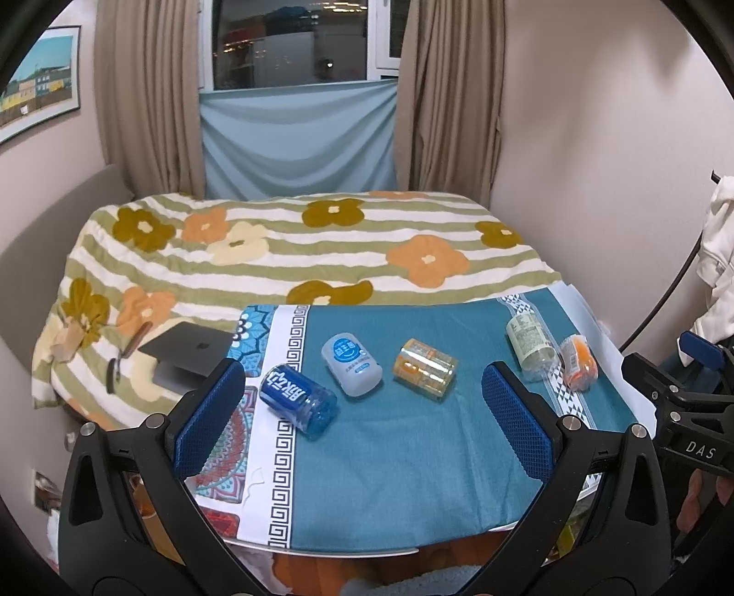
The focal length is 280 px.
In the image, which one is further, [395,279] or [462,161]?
[462,161]

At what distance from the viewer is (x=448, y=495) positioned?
0.848ft

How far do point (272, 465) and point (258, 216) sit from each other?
1.03 metres

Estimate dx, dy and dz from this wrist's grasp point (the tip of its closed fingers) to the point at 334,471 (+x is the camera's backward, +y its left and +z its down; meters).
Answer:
(-0.158, 0.036, 0.199)

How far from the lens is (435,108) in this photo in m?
1.24

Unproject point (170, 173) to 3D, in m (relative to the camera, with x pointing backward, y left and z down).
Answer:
(-1.184, 1.048, -0.583)

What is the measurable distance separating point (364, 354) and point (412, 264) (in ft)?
2.00

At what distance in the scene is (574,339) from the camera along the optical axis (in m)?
0.38

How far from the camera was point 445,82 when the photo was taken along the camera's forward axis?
113.5 cm

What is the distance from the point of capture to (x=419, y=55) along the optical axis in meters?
1.05

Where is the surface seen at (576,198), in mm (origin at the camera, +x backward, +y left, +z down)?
(-859, -847, -330)

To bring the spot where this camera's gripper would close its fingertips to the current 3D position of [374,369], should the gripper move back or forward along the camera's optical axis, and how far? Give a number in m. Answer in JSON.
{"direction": "forward", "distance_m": 0.225}

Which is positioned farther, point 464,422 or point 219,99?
point 219,99

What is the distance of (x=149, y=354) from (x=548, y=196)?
1.51 metres

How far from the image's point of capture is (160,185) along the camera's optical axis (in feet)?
3.88

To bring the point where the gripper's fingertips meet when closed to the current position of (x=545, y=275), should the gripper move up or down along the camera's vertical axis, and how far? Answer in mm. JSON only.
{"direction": "up", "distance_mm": 53}

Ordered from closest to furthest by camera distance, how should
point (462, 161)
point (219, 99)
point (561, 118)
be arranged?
point (561, 118) < point (219, 99) < point (462, 161)

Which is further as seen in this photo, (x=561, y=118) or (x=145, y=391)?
(x=561, y=118)

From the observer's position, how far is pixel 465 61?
3.493ft

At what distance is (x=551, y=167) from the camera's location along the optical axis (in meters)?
0.96

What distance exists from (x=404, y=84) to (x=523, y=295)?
46.27 inches

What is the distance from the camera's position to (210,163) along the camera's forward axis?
1353 millimetres

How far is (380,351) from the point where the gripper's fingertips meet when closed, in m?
0.32

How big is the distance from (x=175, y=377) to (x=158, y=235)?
0.71 m

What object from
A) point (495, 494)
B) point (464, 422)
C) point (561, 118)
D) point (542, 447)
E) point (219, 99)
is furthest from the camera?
point (219, 99)

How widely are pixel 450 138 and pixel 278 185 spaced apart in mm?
1013

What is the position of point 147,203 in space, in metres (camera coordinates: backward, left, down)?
(-1.041, 1.053, -0.380)
